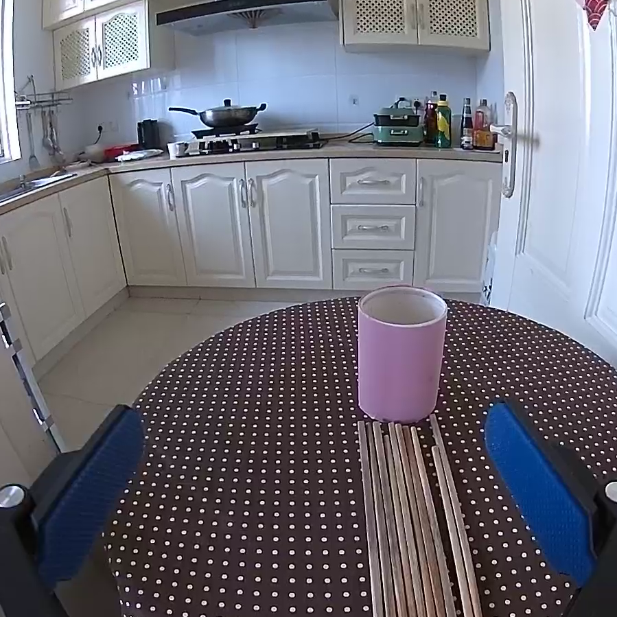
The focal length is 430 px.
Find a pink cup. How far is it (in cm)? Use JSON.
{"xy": [387, 384], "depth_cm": 37.3}
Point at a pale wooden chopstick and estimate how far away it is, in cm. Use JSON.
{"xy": [364, 458], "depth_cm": 34.2}
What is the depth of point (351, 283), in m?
2.123
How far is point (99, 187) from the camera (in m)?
1.936
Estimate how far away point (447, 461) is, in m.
0.326
